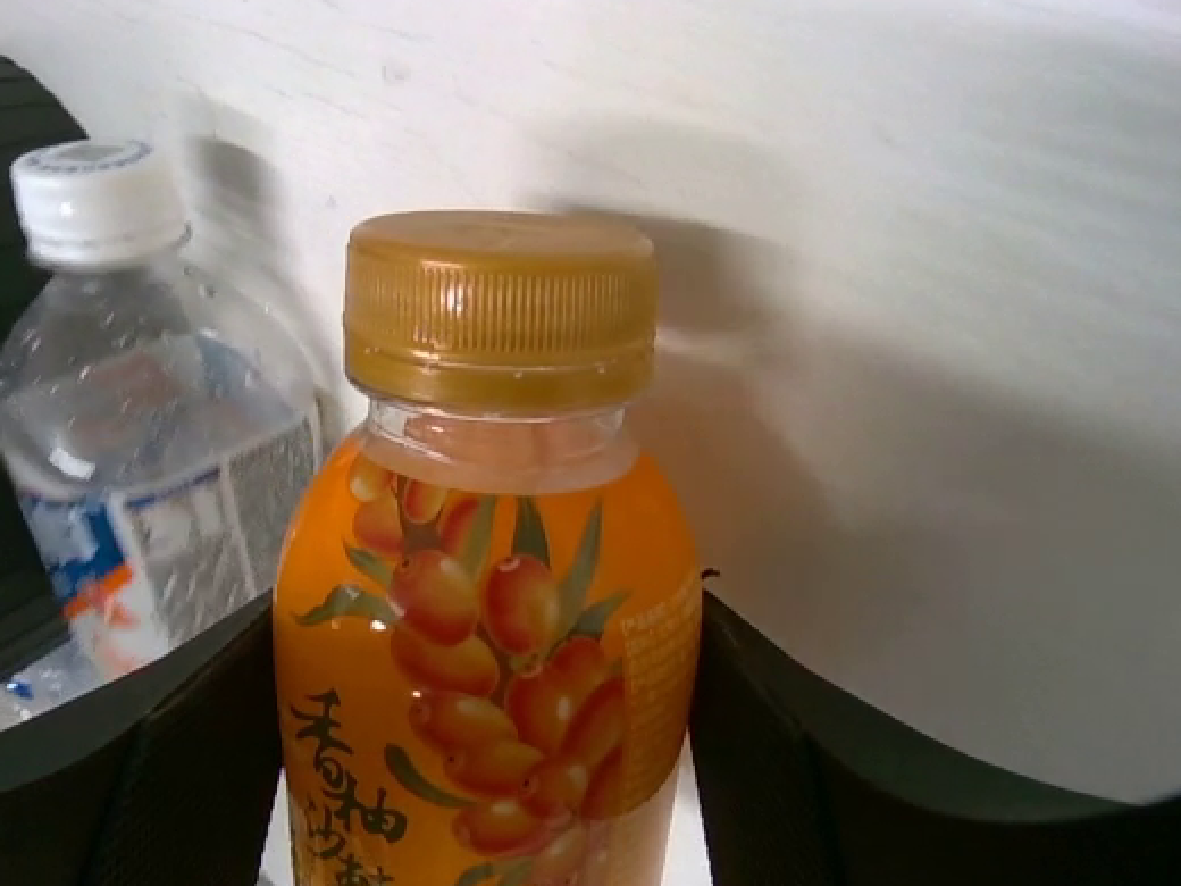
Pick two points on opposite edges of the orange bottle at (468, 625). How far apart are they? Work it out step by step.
True size ≈ 5.4 cm
Edge pixels: (275, 625), (698, 625)
Size in the image = 698 − 275 = 423 px
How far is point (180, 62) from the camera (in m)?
0.196
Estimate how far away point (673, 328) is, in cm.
13.6
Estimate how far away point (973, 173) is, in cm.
9.7
